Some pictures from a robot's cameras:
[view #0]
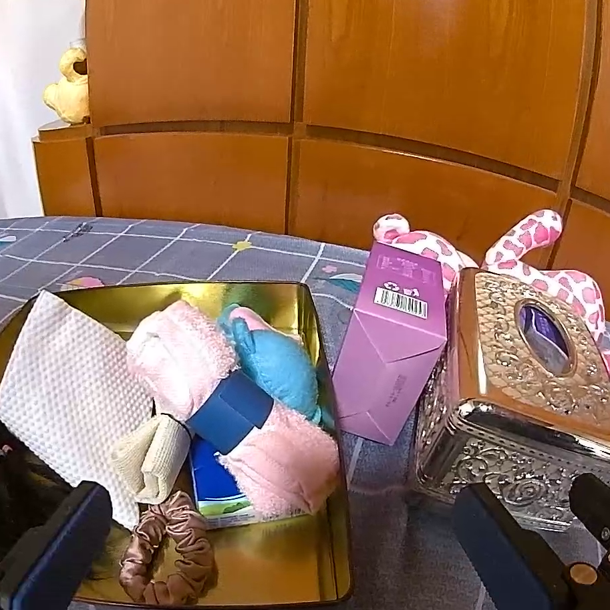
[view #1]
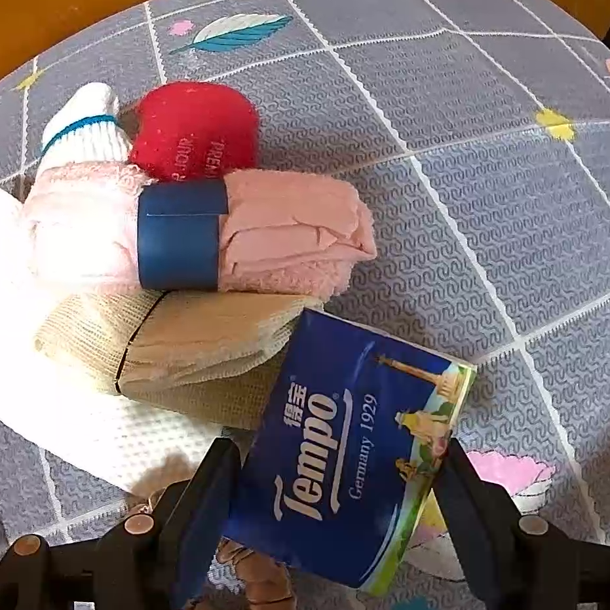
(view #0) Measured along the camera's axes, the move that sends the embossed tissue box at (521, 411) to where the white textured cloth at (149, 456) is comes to 18.6 cm left, 2.5 cm down and 2.3 cm forward.
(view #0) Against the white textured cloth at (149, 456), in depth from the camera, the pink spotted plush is farther.
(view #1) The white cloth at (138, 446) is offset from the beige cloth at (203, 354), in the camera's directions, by 3.7 cm left, 3.7 cm down and 2.4 cm forward.
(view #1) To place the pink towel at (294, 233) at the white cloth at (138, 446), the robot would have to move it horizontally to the left in the image.
